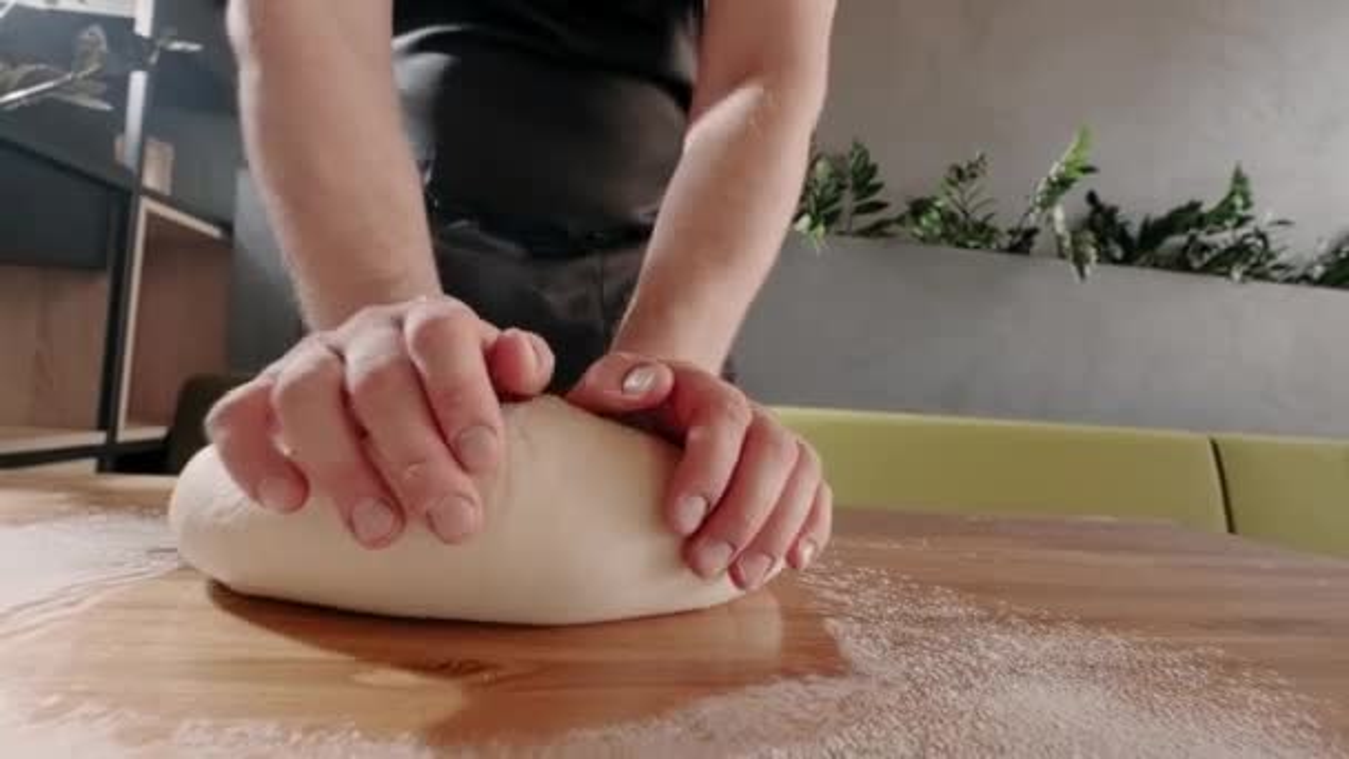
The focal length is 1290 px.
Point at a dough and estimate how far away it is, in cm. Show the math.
Position in the image: (506, 567)
Edges: (178, 549), (724, 575)
Size in the image = √((724 - 178)² + (575 - 549)²) = 547 px
Real size ≈ 27.3 cm
Depth = focal length × real size / size in the image = 1290 × 27.3 / 547 = 64.4 cm
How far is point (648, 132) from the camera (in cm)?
116.3
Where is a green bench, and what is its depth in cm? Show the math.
Position in the image: (1015, 467)
Edges: (779, 418), (1219, 484)
Size in the image = √((1219 - 779)² + (484 - 418)²) = 445 px
Real size ≈ 66.5 cm
Depth = focal length × real size / size in the image = 1290 × 66.5 / 445 = 192.8 cm
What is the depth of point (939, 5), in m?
2.80
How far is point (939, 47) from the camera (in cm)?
279.6
